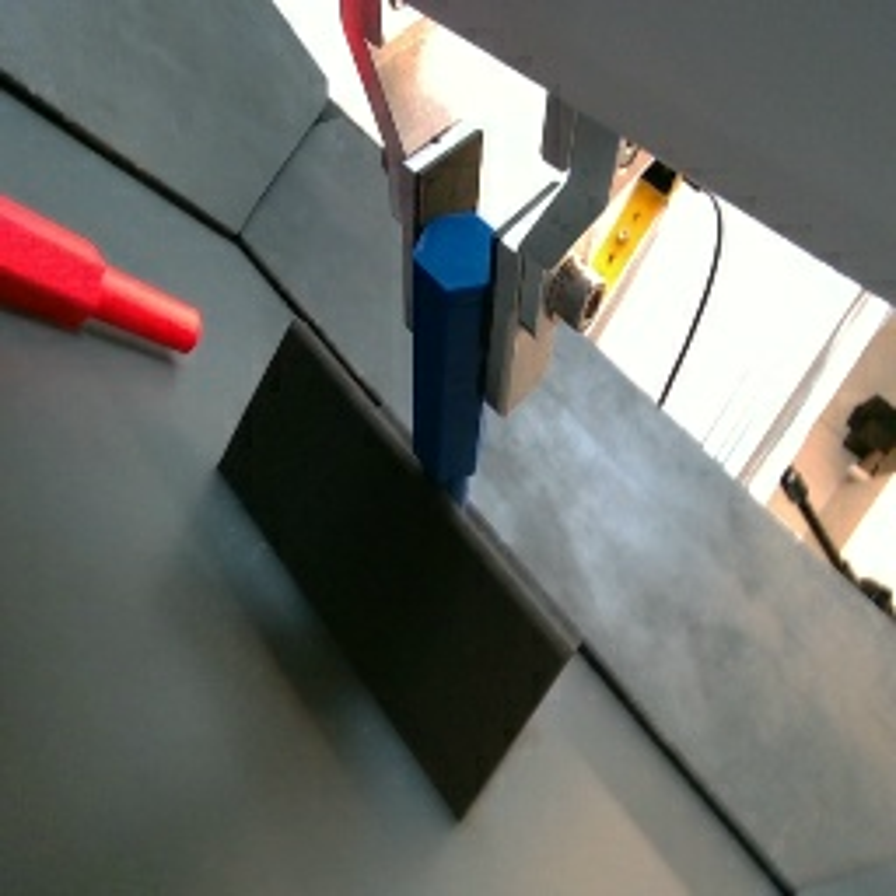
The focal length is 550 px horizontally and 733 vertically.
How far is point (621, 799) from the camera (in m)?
0.24
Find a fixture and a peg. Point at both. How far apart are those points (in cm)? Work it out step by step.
Fixture: pixel (369, 579), depth ≈ 16.6 cm
Peg: pixel (449, 334), depth ≈ 12.6 cm
Gap in the image plane ≈ 5.5 cm
Depth gap = 16.6 − 12.6 = 4.0 cm
Total distance = √(gap in the image plane² + depth gap²) = √(5.5² + 4.0²) = 6.8 cm
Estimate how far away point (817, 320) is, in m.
0.50
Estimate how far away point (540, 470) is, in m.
0.43
